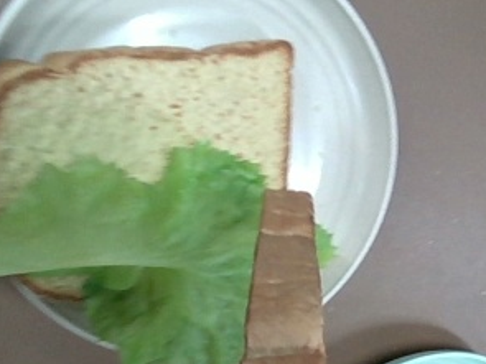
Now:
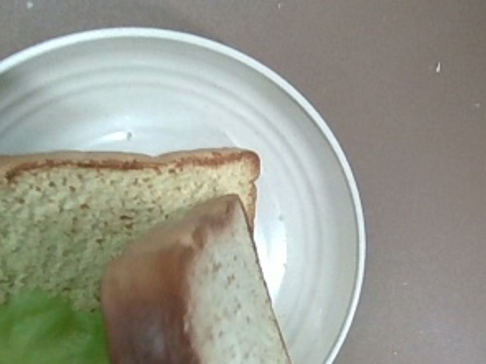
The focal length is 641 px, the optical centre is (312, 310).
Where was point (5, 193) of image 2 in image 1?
[69, 83]
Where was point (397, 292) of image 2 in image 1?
[430, 181]
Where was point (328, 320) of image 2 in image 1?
[365, 205]
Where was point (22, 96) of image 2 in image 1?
out of view
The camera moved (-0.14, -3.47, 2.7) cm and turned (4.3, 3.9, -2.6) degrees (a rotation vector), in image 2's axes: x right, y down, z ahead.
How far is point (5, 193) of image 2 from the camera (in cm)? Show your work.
Same point in image 1: (69, 83)
Lens distortion: small
With the camera's turn undone = (69, 83) rotated by (-4.3, -3.9, 2.6) degrees = (34, 119)
Disparity in y = 119 - 193 = -74 px
Pixels from centre = 119 - 310 = -191 px
Depth = (focal length · move down - pixels from centre · move ahead) / disparity = (641 · (-3.47) - (-191) · 2.7) / (-74) = (-2224.27 - (-515.7)) / (-74) = -1708.57 / (-74) = 23.1 cm
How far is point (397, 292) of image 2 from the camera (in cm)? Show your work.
Same point in image 1: (430, 181)
Lens distortion: small
With the camera's turn undone = (430, 181) rotated by (-4.3, -3.9, 2.6) degrees = (389, 236)
Disparity in y = 236 - 292 = -56 px
Pixels from centre = 236 - 310 = -74 px
Depth = (focal length · move down - pixels from centre · move ahead) / disparity = (641 · (-3.47) - (-74) · 2.7) / (-56) = (-2224.27 - (-199.8)) / (-56) = -2024.47 / (-56) = 36.2 cm
